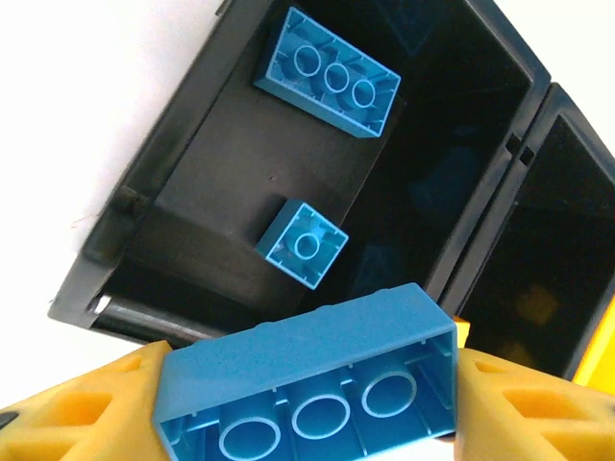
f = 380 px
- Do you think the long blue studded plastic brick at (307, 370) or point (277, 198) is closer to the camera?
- the long blue studded plastic brick at (307, 370)
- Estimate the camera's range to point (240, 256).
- 19.2cm
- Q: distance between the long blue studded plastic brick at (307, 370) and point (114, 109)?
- 14.1cm
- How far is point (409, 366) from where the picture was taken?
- 9.1cm
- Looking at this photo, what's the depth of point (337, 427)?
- 8.7cm
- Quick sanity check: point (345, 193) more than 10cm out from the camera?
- yes
